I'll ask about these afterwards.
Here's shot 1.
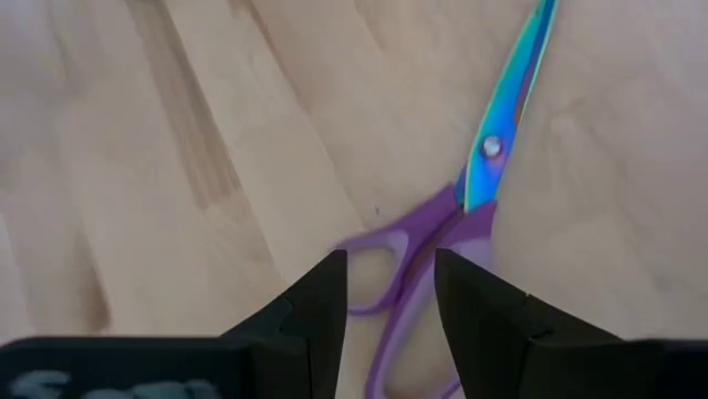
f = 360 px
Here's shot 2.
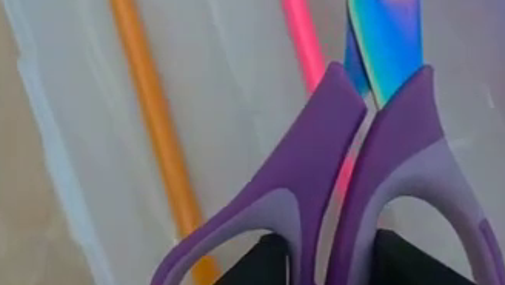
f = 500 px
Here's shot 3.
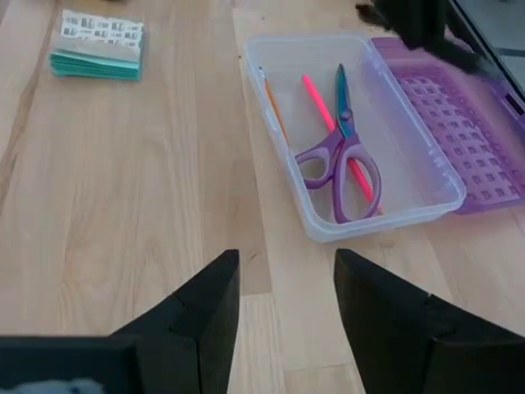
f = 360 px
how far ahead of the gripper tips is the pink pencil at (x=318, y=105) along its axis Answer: Along the tool axis, the pink pencil at (x=318, y=105) sits beyond the tool tip by 0.26 m.
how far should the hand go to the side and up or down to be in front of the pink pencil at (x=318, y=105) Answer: In the wrist camera view, aligning the jaws with the pink pencil at (x=318, y=105) takes a move of 0.05 m to the right and 0.02 m up.
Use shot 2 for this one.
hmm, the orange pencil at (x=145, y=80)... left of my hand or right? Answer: The orange pencil at (x=145, y=80) is positioned to the gripper's left.
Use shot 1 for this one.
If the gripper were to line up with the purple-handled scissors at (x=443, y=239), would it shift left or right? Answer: With respect to the fingers, the purple-handled scissors at (x=443, y=239) is located on the right.
